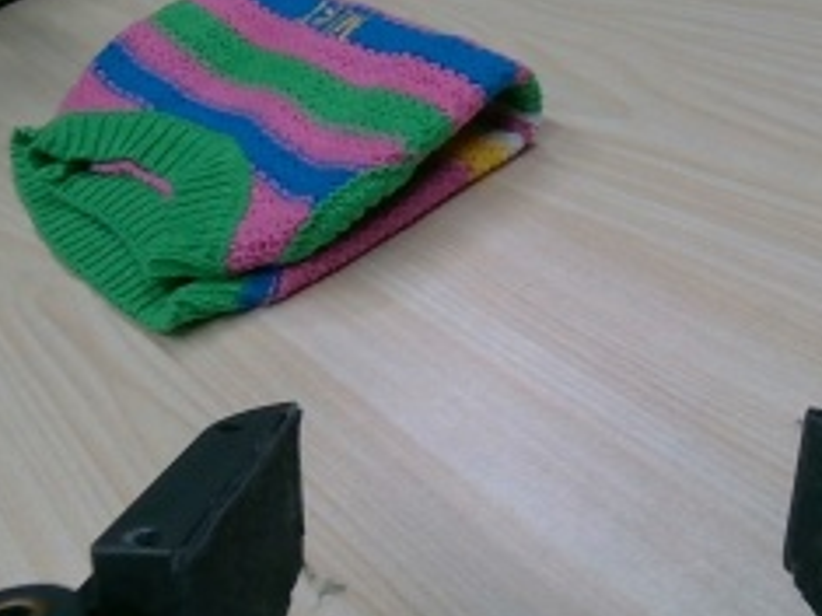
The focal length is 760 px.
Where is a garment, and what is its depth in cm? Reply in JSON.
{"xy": [278, 120], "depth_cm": 23.9}
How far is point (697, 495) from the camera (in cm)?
15.2
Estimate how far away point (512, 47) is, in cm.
28.2
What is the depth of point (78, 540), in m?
0.17
